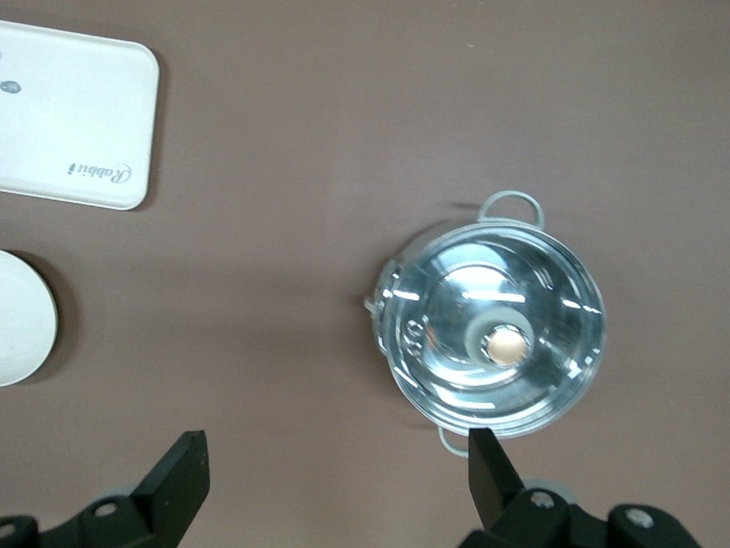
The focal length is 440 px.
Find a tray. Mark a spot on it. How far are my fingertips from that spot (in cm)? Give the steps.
Where the fingertips would meet: pixel (338, 436), depth ≈ 16.4 cm
Tray: pixel (67, 113), depth ≈ 59.5 cm
Ahead = object depth - fingertip depth = 59.5 - 16.4 = 43.1 cm
Right of the fingertips ≈ -39.8 cm
Down from the fingertips ≈ -28.1 cm
Total distance = sqrt(ahead^2 + right^2 + down^2) = sqrt(43.1^2 + (-39.8)^2 + (-28.1)^2) = 65.0 cm
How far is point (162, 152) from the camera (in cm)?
59.9
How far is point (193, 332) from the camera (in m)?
0.627
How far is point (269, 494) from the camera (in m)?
0.651
